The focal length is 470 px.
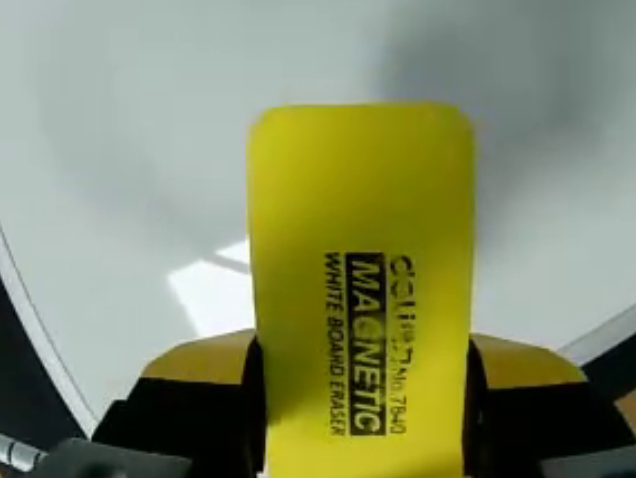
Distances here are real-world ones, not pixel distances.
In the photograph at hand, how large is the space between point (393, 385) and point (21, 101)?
0.255m

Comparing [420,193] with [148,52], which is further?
[148,52]

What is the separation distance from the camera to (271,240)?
0.303 feet

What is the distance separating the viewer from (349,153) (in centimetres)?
8.9

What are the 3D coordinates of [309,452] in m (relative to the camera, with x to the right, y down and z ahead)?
(-0.003, 0.048, 0.098)

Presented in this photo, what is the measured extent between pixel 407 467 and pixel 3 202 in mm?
265

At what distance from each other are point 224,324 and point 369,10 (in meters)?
0.172

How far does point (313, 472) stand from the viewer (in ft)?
0.324

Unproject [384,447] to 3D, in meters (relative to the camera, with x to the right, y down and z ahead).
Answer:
(0.013, 0.046, 0.096)

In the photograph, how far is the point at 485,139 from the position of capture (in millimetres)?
207

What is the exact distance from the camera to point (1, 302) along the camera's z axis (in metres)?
0.265

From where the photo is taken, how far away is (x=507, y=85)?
0.656 feet

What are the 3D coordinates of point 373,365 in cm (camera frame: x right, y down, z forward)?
(1.1, 2.6, 9.3)

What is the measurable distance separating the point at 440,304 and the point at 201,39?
0.182 meters

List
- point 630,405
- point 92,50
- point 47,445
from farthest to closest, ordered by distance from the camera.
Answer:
point 630,405, point 47,445, point 92,50

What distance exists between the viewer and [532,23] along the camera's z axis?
19.2 cm

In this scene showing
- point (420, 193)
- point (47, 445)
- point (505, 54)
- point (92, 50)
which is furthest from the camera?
point (47, 445)

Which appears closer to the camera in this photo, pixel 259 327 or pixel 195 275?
pixel 259 327

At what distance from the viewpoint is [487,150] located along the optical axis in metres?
0.208

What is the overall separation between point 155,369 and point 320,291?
0.038 meters

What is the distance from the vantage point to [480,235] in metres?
0.217

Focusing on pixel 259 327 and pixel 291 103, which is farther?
pixel 291 103

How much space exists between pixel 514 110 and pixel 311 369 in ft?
0.545
